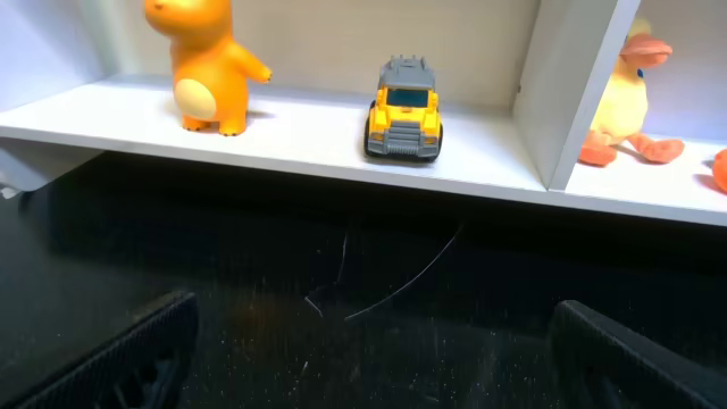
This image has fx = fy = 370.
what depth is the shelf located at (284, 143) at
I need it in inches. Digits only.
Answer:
13.3
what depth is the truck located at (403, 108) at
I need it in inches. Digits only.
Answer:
11.4
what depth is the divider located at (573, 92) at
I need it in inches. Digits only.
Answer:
10.3
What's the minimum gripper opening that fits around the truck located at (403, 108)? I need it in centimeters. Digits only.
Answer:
5.4
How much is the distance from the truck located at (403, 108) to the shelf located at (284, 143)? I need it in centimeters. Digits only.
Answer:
11.5
